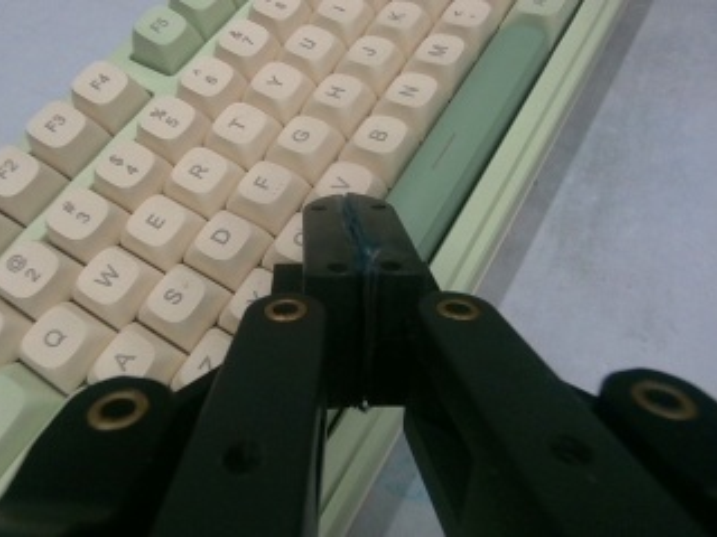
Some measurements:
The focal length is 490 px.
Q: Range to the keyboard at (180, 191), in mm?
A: It's 129 mm away.
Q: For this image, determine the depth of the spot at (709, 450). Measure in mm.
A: Roughly 58 mm.
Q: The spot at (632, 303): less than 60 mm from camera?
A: No.
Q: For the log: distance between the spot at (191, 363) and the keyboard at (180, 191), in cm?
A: Somewhere around 5.0 cm.
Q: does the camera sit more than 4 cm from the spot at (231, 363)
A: Yes.
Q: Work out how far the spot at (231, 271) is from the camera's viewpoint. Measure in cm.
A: Around 11.9 cm.
